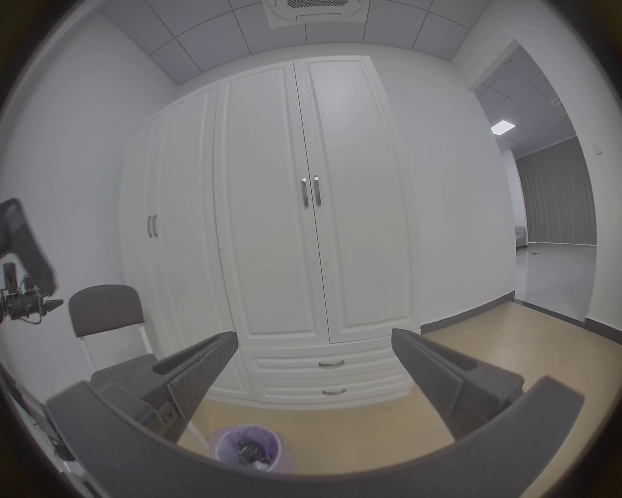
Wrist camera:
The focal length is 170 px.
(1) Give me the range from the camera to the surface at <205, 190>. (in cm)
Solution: 61.3 cm, roughly.
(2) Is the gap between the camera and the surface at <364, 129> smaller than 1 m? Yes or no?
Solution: yes
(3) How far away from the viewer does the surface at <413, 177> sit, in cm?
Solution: Approximately 105.8 cm.
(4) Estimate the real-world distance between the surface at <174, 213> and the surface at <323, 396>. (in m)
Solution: Looks like 1.103 m.
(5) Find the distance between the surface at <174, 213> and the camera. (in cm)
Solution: 62.6 cm.
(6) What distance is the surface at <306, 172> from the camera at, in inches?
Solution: 23.3 in from the camera.
